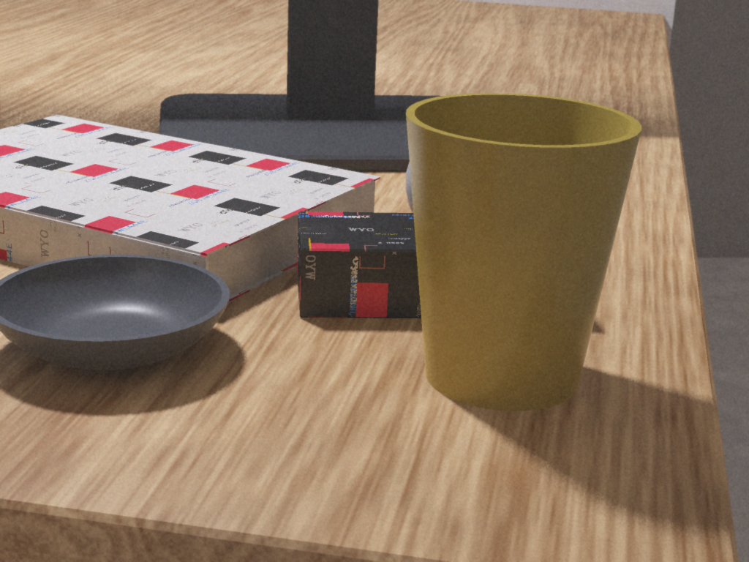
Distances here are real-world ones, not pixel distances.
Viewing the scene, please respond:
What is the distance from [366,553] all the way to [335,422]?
8.2 cm

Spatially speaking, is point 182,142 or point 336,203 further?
point 182,142

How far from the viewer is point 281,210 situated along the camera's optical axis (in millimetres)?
584

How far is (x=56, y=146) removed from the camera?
674 millimetres

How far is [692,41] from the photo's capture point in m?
2.88

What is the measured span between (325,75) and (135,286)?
1.069 feet

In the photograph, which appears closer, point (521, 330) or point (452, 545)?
point (452, 545)

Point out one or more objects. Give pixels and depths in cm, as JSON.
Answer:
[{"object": "bowl", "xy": [110, 309], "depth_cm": 51.8}]

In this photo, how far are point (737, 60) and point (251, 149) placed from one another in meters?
2.38

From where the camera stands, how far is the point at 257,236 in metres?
0.56

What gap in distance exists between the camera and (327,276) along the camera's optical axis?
526mm

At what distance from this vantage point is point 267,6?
1340 mm

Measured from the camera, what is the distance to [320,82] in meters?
0.82

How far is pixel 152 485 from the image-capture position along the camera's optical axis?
397 mm

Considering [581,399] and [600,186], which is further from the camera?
[581,399]

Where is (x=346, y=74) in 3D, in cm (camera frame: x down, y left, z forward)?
(-13.2, 1.8, 81.7)

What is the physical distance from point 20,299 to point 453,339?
174 millimetres

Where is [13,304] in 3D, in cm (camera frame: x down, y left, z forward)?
(0.9, 14.0, 49.5)
